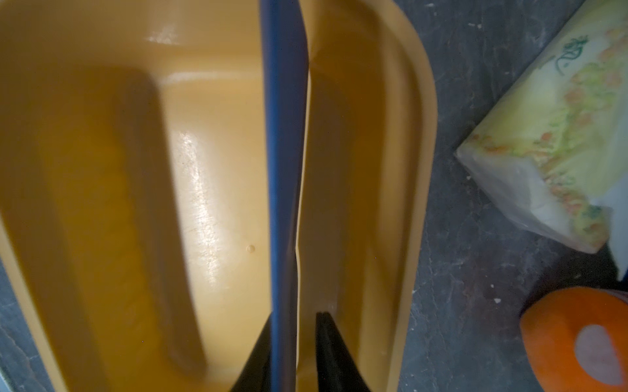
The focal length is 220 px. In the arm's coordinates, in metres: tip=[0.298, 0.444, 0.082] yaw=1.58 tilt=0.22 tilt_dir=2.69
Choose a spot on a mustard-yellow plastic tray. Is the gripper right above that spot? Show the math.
Mustard-yellow plastic tray: at (422, 136)
Going straight down, the gripper lands at: (296, 245)
Error right in the picture ≈ 0.044 m
Error up in the picture ≈ 0.073 m
Picture right, in the arm's axes = (cos(yaw), sin(yaw)) = (cos(1.58), sin(1.58)) = (-0.009, 1.000)
Picture up, in the arm's axes = (-sin(yaw), cos(yaw)) = (-1.000, -0.009)
Move = error right × picture right + error up × picture up = 0.044 × (-0.009, 1.000) + 0.073 × (-1.000, -0.009) = (-0.073, 0.043) m
Target = tip + move = (0.298, 0.444) + (-0.073, 0.043) = (0.225, 0.487) m
Distance to move = √((-0.073)² + 0.043²) = 0.085 m
Lined up (within 0.02 m)? 0.085 ≥ 0.02, so no
